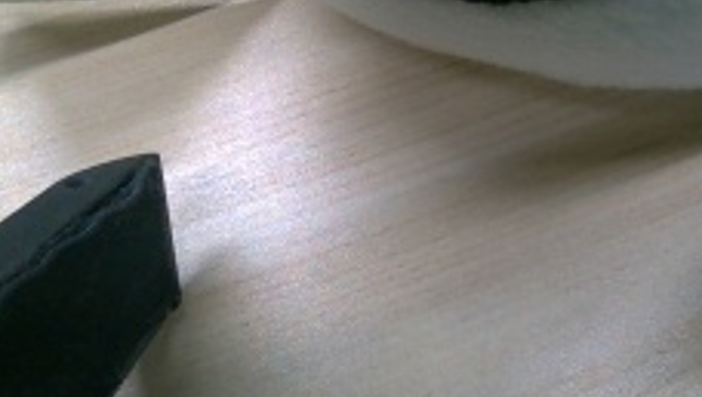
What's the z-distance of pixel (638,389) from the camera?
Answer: around 0.089 meters
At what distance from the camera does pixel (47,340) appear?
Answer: around 0.067 meters
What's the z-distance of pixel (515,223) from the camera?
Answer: around 0.100 meters
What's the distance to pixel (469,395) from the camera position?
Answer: around 0.092 meters
